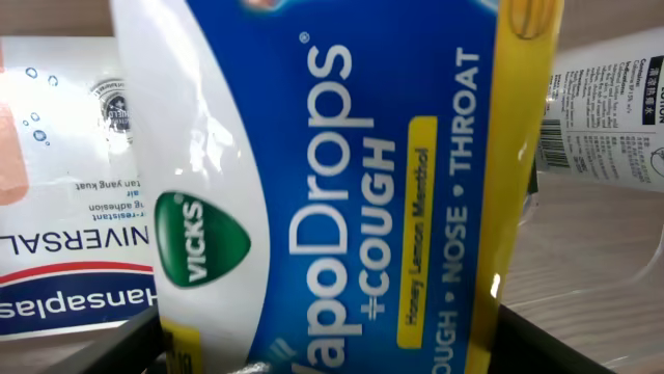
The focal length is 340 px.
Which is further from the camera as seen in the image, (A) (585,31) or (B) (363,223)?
(A) (585,31)

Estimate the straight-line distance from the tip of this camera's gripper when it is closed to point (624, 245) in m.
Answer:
0.248

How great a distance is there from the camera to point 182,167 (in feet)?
0.203

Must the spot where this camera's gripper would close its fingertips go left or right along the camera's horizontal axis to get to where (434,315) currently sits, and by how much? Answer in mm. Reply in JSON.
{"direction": "right", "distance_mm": 22}

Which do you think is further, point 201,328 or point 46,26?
point 46,26

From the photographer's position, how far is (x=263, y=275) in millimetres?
66

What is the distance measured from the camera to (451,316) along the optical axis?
69 mm

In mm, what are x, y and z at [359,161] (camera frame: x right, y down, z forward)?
(5, -5, 63)

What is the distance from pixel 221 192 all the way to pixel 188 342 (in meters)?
0.033

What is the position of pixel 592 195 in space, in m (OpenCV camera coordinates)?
(0.172, 0.005, 0.220)

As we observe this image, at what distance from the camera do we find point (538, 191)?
21.0cm

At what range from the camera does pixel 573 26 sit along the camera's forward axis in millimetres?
195

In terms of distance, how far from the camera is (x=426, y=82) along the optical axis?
6.0 cm

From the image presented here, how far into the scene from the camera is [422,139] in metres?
0.062

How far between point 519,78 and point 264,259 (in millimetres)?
59

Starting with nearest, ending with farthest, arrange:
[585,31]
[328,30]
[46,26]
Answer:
[328,30] < [46,26] < [585,31]

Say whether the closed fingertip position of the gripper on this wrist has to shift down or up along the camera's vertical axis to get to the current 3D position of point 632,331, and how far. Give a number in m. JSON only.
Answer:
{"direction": "down", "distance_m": 0.074}

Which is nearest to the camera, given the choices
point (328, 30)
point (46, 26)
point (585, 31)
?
point (328, 30)

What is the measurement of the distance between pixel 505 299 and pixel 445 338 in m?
0.180

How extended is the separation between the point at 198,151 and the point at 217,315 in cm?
3.3

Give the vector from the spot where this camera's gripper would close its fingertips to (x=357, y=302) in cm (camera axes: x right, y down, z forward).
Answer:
(0.6, -1.1, -2.8)

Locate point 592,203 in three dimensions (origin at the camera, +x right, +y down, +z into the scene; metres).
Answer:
(0.173, 0.010, 0.221)

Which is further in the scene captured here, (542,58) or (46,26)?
(46,26)

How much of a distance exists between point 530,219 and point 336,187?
0.196 meters

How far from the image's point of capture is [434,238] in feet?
0.217

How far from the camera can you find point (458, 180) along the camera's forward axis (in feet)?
0.211
